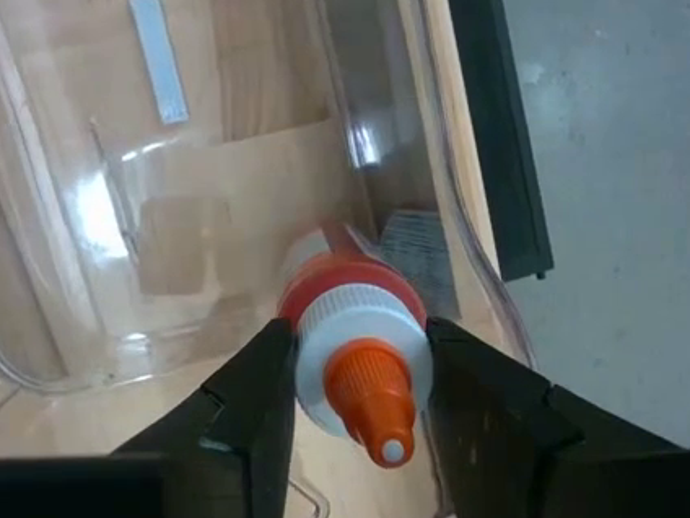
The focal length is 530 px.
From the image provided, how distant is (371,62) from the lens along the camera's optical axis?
0.616 feet

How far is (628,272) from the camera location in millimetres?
1115

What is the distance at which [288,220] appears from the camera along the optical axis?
198 millimetres

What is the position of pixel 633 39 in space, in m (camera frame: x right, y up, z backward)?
(0.556, 0.422, -1.044)

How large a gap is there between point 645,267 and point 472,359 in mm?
1193

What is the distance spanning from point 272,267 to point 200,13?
0.09 metres

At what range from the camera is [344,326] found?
0.10 m

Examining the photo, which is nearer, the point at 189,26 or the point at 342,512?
the point at 189,26

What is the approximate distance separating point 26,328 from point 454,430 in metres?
0.17

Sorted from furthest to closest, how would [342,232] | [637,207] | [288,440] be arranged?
[637,207], [342,232], [288,440]

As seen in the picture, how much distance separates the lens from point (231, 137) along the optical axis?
190 millimetres

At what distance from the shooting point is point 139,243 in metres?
0.19

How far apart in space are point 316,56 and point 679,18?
1.16 meters

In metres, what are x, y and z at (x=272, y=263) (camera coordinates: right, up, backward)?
(-0.028, -0.002, -0.200)

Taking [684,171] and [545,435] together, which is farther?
[684,171]

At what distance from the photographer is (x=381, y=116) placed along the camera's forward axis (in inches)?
7.53

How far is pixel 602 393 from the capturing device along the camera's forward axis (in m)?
1.15

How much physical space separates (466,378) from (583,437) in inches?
0.88

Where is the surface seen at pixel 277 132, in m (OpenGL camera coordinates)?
(-0.025, 0.046, -0.192)

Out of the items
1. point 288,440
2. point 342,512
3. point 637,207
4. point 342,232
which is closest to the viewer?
point 288,440

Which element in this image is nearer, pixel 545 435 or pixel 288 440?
pixel 545 435

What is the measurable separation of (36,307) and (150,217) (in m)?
0.05

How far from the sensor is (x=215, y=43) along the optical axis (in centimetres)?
18.4
